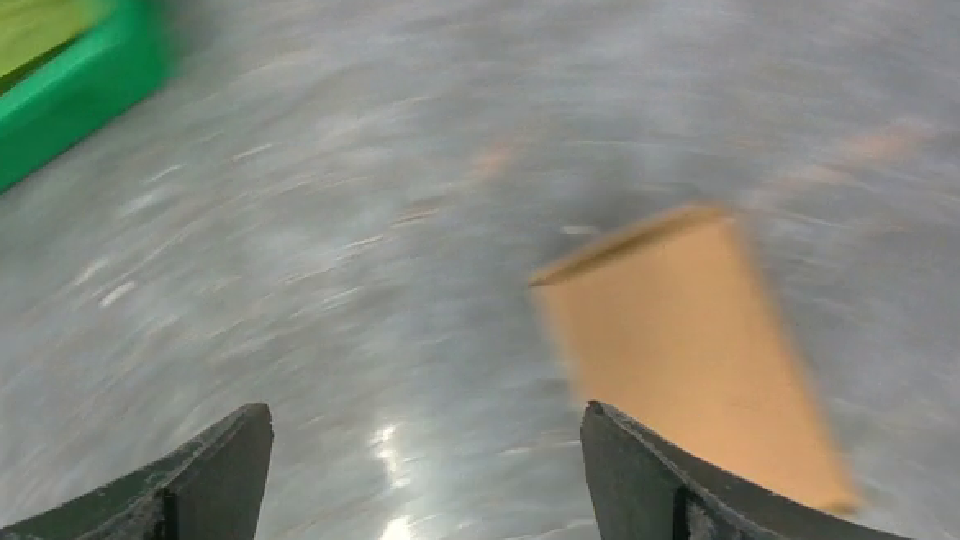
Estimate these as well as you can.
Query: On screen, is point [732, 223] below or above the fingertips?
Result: Above.
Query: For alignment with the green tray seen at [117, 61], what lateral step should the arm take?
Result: 158 millimeters left.
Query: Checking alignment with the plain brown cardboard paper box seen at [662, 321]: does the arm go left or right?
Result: Right.
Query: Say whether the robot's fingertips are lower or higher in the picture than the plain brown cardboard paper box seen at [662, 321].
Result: Lower.
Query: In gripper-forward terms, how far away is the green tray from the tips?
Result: 241 millimeters.
